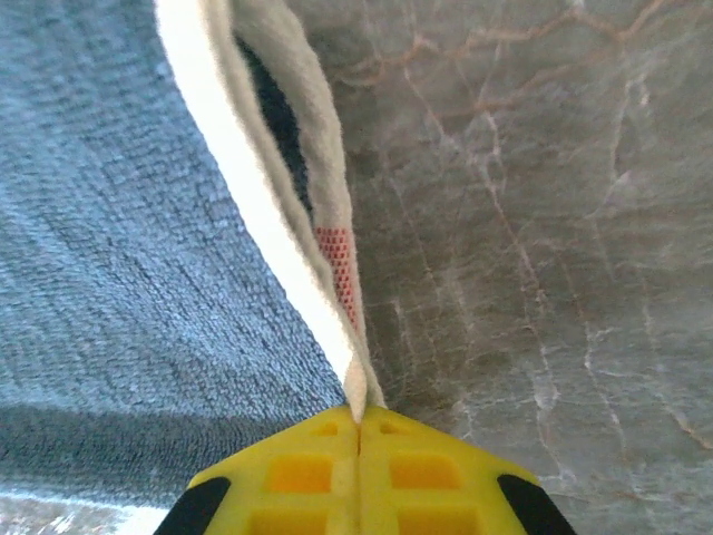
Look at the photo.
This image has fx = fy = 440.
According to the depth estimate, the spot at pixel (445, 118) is 8.1 cm from the camera.
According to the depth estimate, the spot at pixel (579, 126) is 7.5 cm from the camera.
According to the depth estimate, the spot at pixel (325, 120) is 8.2 cm from the camera.
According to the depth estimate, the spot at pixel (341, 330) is 8.6 cm from the camera.
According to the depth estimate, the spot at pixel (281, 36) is 7.9 cm from the camera.
